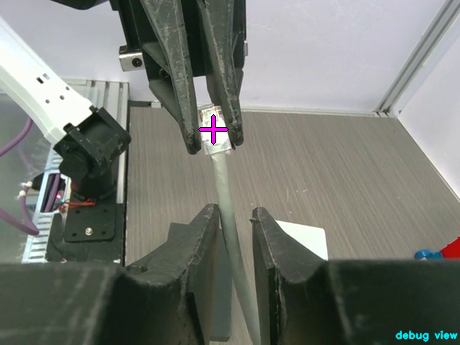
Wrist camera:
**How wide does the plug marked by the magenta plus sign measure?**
Width-wise, the plug marked by the magenta plus sign comes in at 0.011 m.

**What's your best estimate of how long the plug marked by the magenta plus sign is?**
Measured end to end, the plug marked by the magenta plus sign is approximately 0.021 m.

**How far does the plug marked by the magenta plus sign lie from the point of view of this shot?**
From the look of it, the plug marked by the magenta plus sign is 0.134 m from the camera.

